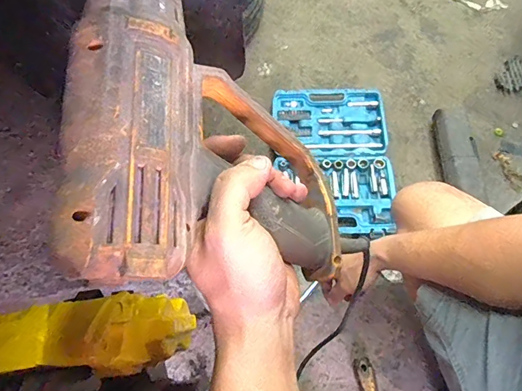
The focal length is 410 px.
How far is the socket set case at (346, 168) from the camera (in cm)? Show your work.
Opposite edges: (344, 88), (344, 235)
True span ≈ 35.1 cm
Span in the image = 235 - 88 = 147 px
Depth = focal length · true span / span in the image = 410 · 35.1 / 147 = 97.9 cm
